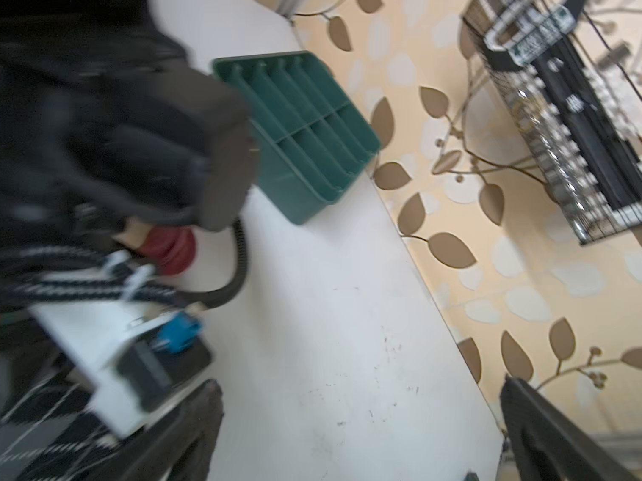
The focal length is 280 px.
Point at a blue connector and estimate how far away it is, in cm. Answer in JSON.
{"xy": [179, 331], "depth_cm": 15.0}
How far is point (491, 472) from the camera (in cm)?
53.1
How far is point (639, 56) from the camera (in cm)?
44.3
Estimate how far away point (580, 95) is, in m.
0.366
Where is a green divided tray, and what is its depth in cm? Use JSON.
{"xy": [317, 142], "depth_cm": 48.8}
